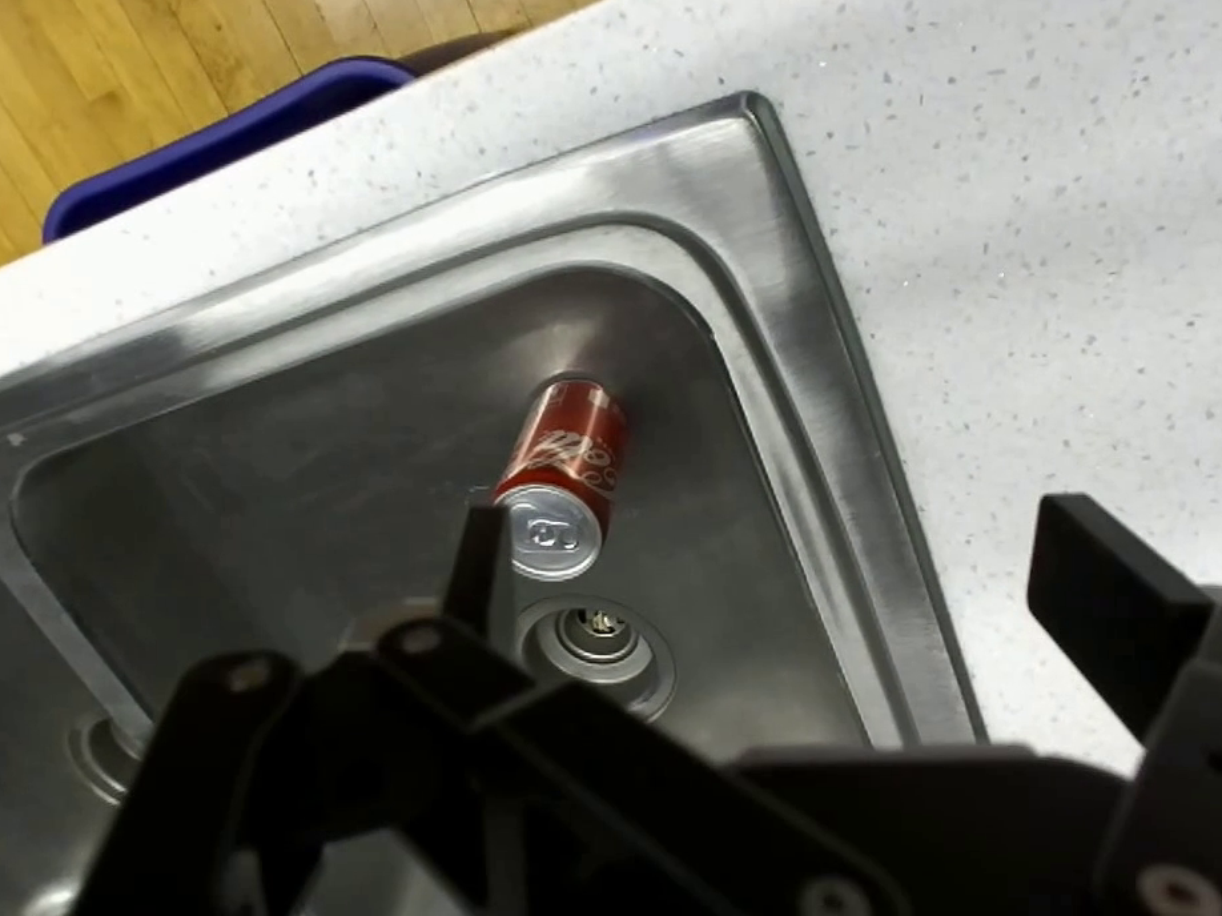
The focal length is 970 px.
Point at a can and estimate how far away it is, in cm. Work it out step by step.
Position in the image: (555, 487)
Endpoints: (508, 468), (614, 490)
Apparent span = √((614 − 508)² + (490 − 468)²) = 108 px
True span ≈ 5.0 cm
Distance = focal length × true span ÷ apparent span = 970 × 5.0 ÷ 108 = 44.9 cm
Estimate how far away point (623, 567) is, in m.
0.583
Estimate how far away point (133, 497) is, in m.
0.541
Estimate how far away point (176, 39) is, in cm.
121.5
